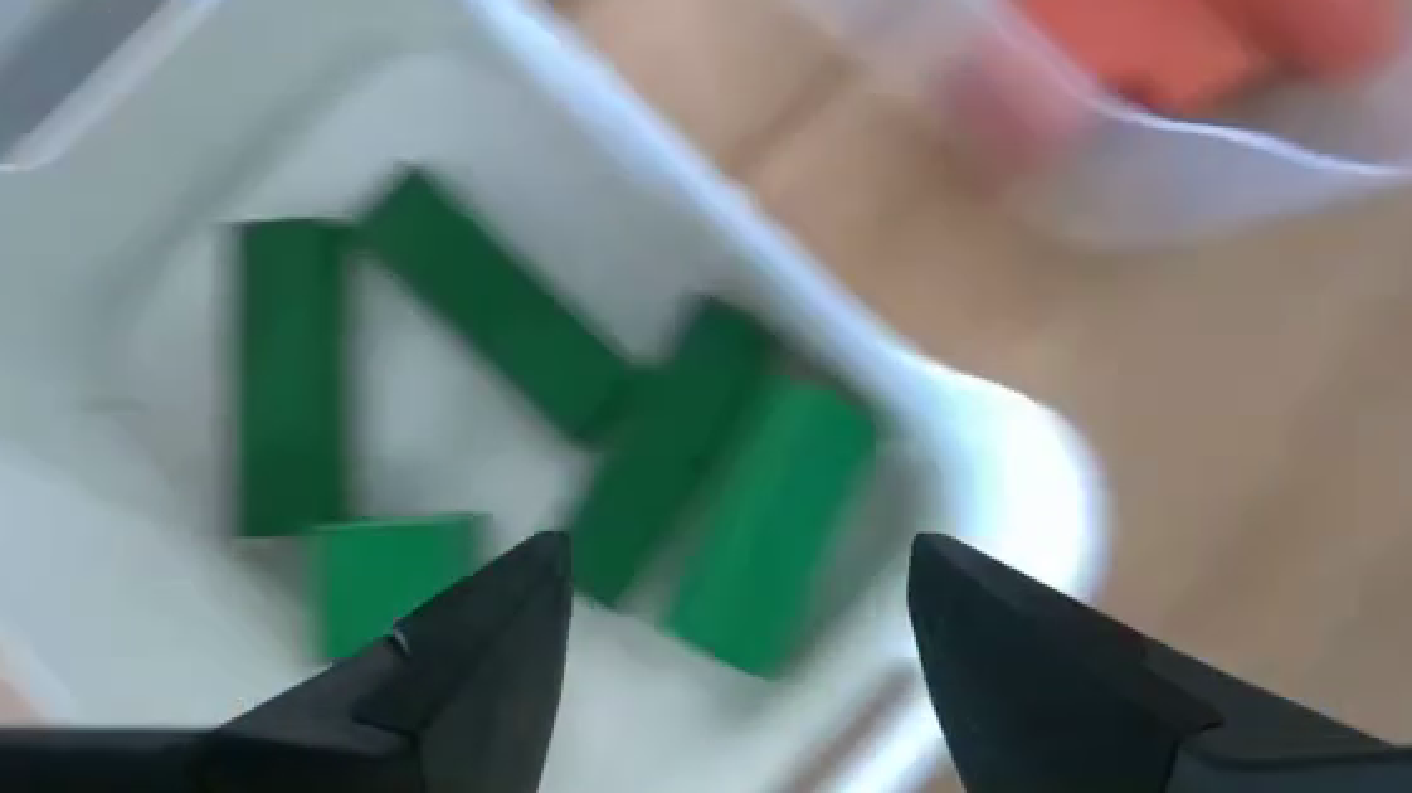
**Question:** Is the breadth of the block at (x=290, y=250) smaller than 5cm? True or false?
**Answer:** true

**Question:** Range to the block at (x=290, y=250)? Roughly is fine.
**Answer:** Looks like 19cm.

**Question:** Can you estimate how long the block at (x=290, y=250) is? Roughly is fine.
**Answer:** Looks like 7cm.

